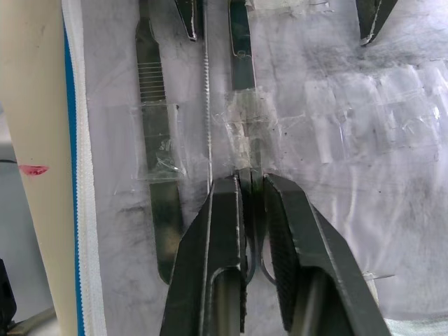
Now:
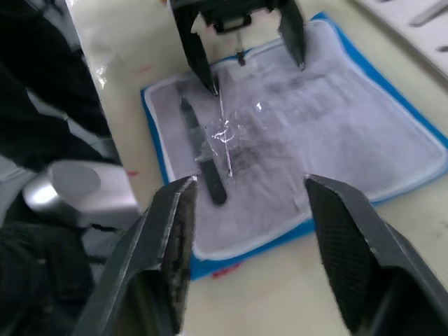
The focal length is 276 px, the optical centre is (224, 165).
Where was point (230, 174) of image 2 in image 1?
hidden
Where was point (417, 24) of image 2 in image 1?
out of view
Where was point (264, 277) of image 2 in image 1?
out of view
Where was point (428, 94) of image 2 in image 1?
out of view
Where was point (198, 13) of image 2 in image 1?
out of view
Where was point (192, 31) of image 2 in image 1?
out of view
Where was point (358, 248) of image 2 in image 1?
on the gripper
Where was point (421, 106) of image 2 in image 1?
out of view
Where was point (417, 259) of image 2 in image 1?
on the gripper
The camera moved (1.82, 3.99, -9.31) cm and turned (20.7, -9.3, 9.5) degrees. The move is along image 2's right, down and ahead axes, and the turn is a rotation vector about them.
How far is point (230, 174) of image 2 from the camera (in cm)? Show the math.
Same point in image 1: hidden, so can't triangulate
Estimated depth ≈ 18.0 cm
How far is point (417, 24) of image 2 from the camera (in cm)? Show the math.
Same point in image 1: out of view, so can't triangulate
Estimated depth ≈ 22.9 cm
